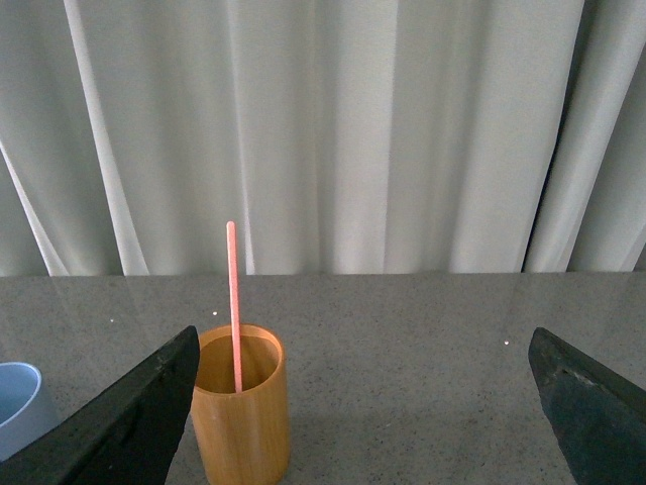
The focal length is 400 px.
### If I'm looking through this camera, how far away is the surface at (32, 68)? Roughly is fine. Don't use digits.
Fifty-one centimetres.

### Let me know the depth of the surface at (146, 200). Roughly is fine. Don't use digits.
Fifty-eight centimetres.

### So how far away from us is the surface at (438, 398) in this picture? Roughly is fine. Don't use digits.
Forty-three centimetres.

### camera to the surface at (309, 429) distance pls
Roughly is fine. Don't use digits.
Forty centimetres.

